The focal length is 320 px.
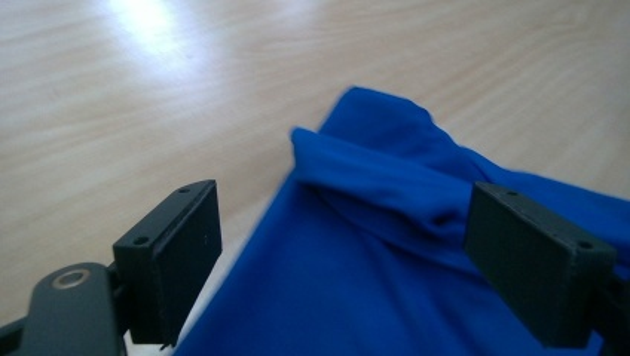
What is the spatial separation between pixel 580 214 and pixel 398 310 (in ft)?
0.329

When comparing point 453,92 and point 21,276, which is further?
point 453,92

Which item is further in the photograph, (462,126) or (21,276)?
(462,126)

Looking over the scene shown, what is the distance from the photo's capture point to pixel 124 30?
23.1 cm

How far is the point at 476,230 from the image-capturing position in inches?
3.56

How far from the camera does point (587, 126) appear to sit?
19.7 centimetres

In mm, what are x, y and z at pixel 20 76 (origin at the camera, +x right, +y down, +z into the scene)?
(-181, -63, 197)

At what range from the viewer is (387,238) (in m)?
0.142

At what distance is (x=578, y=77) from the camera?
0.225 m

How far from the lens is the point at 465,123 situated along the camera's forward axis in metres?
0.192

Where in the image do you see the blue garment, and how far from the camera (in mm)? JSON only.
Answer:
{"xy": [387, 184], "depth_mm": 137}

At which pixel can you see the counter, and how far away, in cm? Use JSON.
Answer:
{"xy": [184, 89], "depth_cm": 19.7}

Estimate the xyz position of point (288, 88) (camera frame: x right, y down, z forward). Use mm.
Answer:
(-16, -57, 203)

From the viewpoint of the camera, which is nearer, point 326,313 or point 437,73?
point 326,313

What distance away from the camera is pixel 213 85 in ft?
0.659

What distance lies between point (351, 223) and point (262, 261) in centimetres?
4.2

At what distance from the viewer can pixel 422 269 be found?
137 millimetres

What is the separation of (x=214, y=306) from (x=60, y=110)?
0.150 metres

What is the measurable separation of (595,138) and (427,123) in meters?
0.116
